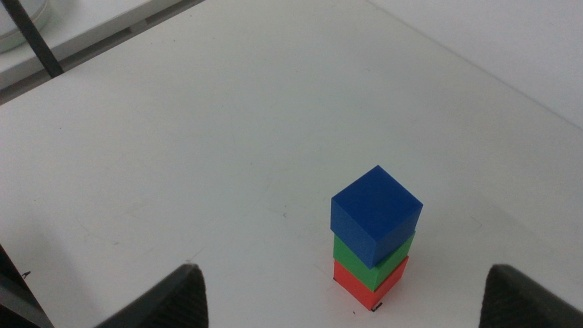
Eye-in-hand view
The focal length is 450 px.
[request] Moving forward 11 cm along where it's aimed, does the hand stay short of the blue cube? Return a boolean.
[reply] true
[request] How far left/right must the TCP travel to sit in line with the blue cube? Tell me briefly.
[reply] Around 3.5 cm right.
